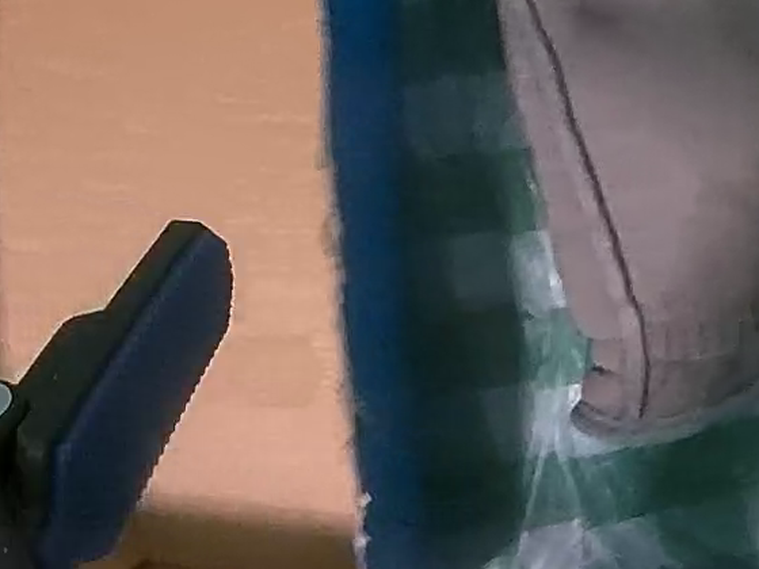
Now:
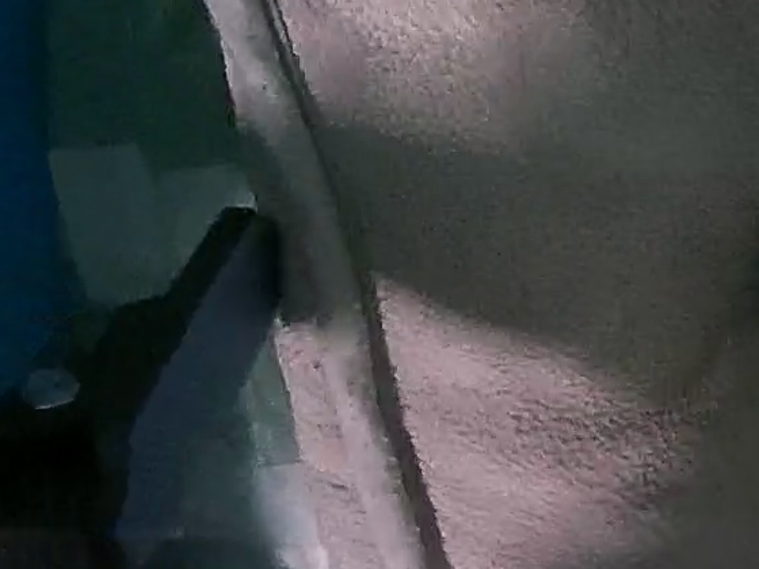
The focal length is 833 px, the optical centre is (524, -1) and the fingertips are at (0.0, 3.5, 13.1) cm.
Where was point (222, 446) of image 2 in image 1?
[499, 224]
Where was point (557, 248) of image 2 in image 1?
[646, 68]
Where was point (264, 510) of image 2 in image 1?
[516, 272]
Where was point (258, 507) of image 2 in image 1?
[512, 271]
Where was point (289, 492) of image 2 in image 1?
[531, 253]
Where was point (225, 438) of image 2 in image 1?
[500, 218]
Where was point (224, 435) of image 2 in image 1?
[500, 216]
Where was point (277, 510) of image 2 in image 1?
[524, 268]
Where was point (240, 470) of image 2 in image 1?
[506, 242]
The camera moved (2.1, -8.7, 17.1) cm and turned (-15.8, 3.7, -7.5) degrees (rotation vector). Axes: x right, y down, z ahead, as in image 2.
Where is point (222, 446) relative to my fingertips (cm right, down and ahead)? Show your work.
Same point in image 1: (499, 224)
Lens distortion: too large to triangulate
Depth by eye ≈ 13.7 cm
Right of the camera ≈ -5.9 cm
Down from the camera ≈ 8.7 cm
Offset = (right, down, depth) − fingertips = (-5.9, 8.7, 13.7) − (0.0, 3.5, 13.1) = (-5.9, 5.2, 0.6) cm
Would closing now pinch that exact spot? no
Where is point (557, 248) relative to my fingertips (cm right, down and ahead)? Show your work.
Same point in image 1: (646, 68)
Lens distortion: small
With the camera's turn undone = (646, 68) rotated by (15.8, -3.7, 7.5) degrees = (598, -151)
Shift in y = -151 − 248 = -399 px
Pixels from centre = -151 − (-1) = -150 px
Depth = (focal length × move down − pixels from centre × move ahead) ÷ shift = (833 × (-8.7) − (-150) × 17.1) ÷ (-399) = (-7247.1 − (-2565)) ÷ (-399) = -4682.1 ÷ (-399) = 11.7 cm
Right of the camera ≈ 0.5 cm
Down from the camera ≈ 3.7 cm
Offset = (right, down, depth) − fingertips = (0.5, 3.7, 11.7) − (0.0, 3.5, 13.1) = (0.5, 0.2, -1.4) cm
Would closing now pinch that exact spot? yes
